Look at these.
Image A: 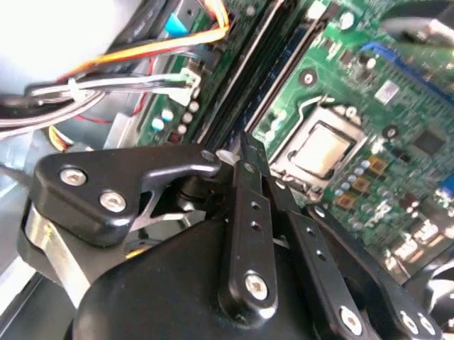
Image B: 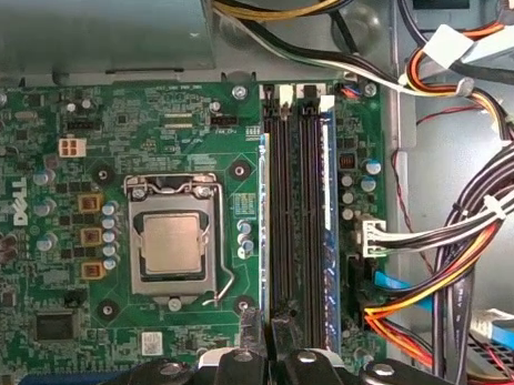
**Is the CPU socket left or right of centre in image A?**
Right.

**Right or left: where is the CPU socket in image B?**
Left.

